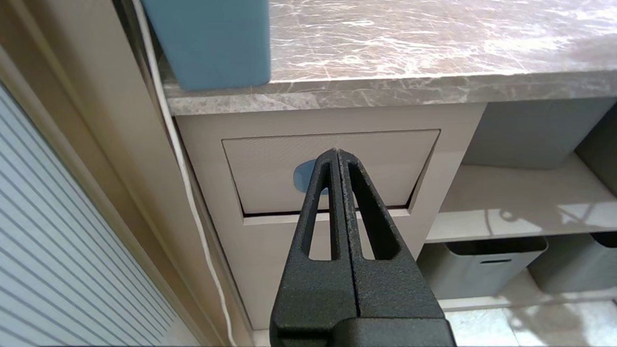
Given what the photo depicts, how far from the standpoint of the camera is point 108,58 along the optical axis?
30.0 centimetres

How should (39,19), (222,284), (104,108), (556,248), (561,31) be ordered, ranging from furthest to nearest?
(556,248)
(222,284)
(561,31)
(104,108)
(39,19)

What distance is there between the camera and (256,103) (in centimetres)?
37.0

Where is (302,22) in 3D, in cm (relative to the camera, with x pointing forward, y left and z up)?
(45.8, 0.8, 20.6)

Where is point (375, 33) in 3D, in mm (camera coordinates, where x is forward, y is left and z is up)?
(435, -87, 181)

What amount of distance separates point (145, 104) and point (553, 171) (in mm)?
925

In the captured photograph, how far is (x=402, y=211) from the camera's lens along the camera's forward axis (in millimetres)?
623

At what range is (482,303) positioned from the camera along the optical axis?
1.037 metres

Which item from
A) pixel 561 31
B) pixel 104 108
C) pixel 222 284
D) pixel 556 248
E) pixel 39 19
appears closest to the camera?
pixel 39 19

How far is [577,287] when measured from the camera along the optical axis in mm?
1019

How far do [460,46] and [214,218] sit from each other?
46.0 cm

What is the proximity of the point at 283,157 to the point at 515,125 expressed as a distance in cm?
54.9

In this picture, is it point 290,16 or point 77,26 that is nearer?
point 77,26

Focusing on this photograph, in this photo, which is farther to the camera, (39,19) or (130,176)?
(130,176)

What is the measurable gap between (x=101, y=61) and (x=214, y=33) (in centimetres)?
10.7

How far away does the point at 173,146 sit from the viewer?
15.66 inches

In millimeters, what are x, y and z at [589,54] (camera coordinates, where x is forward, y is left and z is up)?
(392, -329, 139)

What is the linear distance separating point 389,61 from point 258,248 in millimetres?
453

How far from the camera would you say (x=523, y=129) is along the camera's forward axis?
74.0 cm

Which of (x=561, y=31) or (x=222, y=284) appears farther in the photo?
(x=222, y=284)

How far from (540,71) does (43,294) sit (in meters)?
0.574

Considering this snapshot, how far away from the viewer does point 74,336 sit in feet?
1.262

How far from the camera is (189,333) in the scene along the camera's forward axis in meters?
0.717
